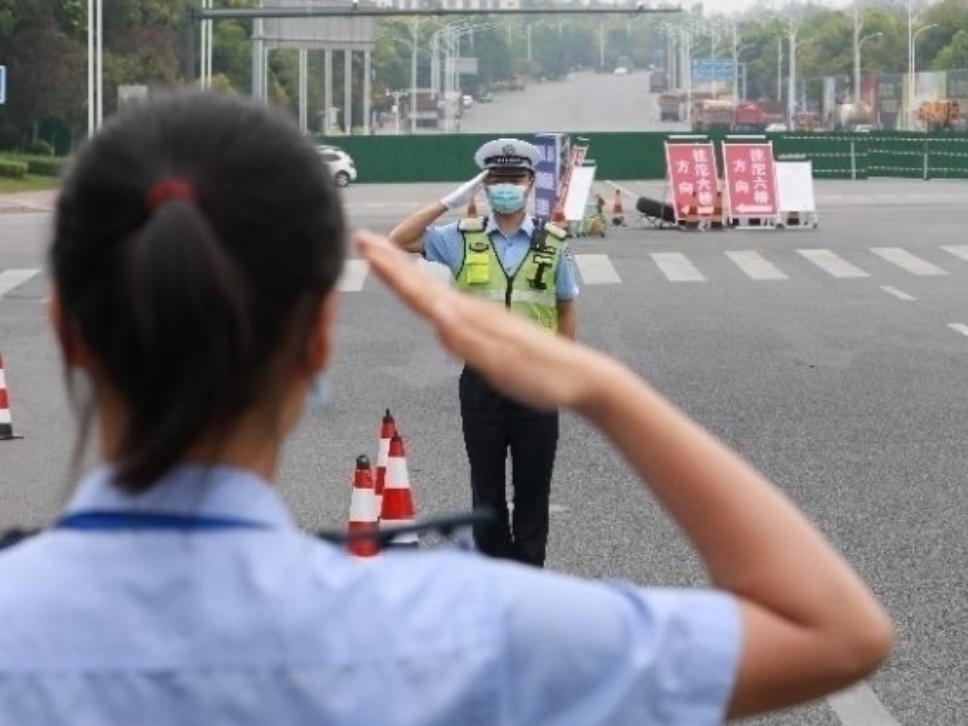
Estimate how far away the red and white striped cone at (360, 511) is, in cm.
914.1
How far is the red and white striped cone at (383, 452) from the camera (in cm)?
958.2
